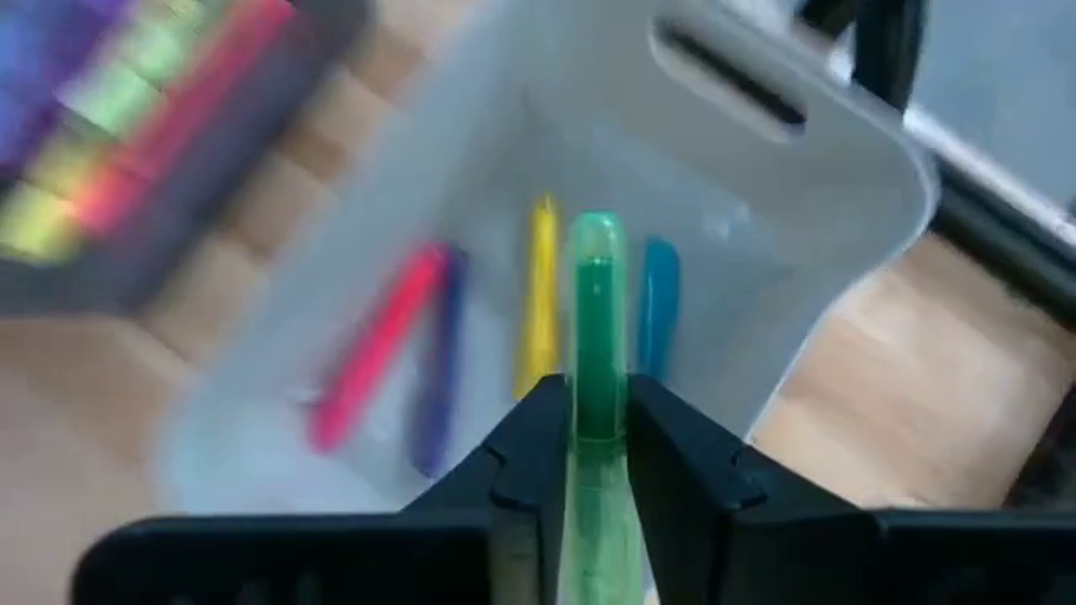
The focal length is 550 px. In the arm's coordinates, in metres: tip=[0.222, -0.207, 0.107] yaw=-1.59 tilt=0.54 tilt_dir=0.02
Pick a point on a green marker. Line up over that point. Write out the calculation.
Green marker: at (596, 320)
Where the gripper would land: (601, 396)
Offset right in the image ≈ -0.002 m
Offset up in the image ≈ 0.013 m
Image right, in the arm's axes = (cos(yaw), sin(yaw)) = (cos(-1.59), sin(-1.59)) = (-0.019, -1.000)
Image up, in the arm's axes = (-sin(yaw), cos(yaw)) = (1.000, -0.019)
Move = offset right × image right + offset up × image up = -0.002 × (-0.019, -1.000) + 0.013 × (1.000, -0.019) = (0.013, 0.002) m
Target = tip + move = (0.222, -0.207) + (0.013, 0.002) = (0.235, -0.205) m
Length of the move = √(0.013² + 0.002²) = 0.013 m
Lined up to begin with (within 0.02 m)? 0.013 < 0.02, so yes
